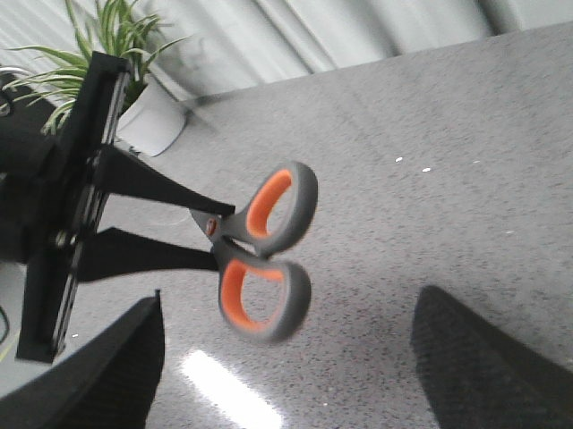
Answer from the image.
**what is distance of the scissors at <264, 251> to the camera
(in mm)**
205

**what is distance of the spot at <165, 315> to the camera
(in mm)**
647

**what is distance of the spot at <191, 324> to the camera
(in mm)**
588

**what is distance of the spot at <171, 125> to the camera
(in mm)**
1111

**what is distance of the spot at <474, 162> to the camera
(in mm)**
445

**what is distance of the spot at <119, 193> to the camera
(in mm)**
238

